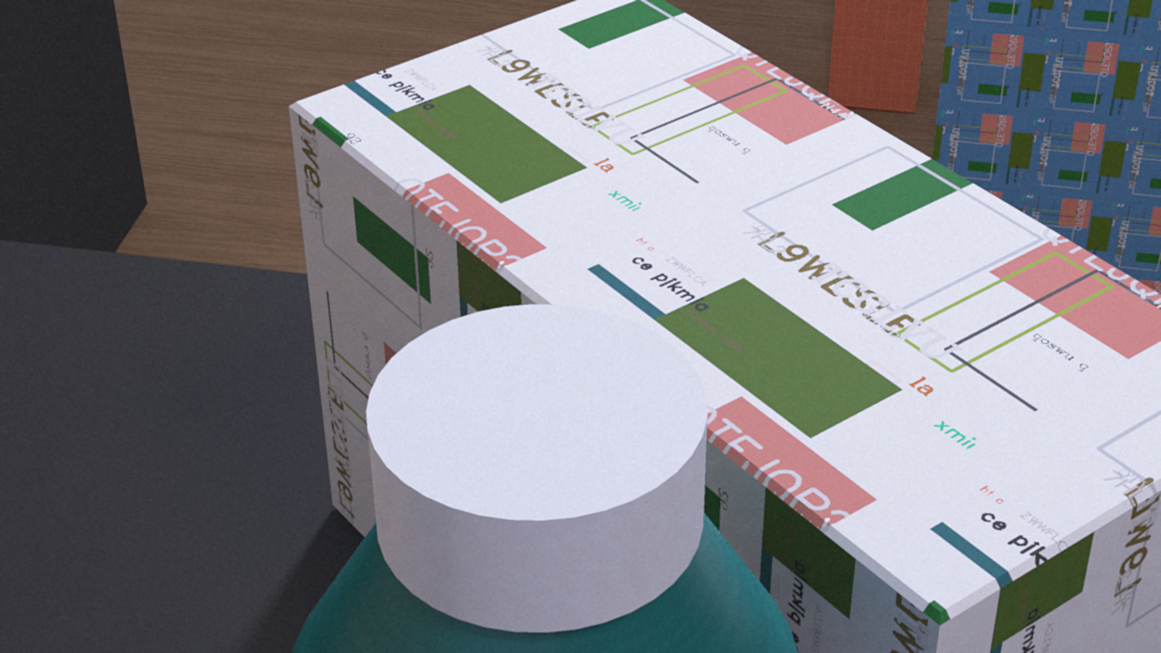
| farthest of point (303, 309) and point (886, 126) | point (886, 126) |
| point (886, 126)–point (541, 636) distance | 65.6 inches |
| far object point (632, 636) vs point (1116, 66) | point (1116, 66) |
